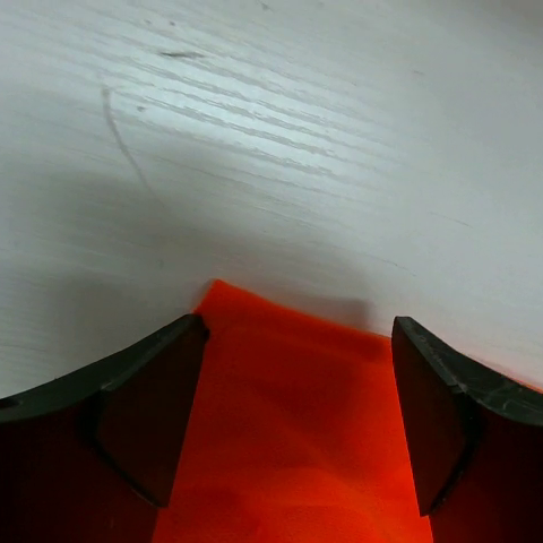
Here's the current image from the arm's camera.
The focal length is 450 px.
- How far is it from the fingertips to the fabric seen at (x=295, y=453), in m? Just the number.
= 0.052
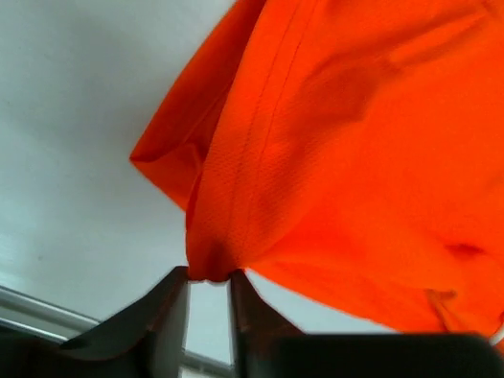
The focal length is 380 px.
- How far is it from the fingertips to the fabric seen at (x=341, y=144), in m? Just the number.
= 0.090
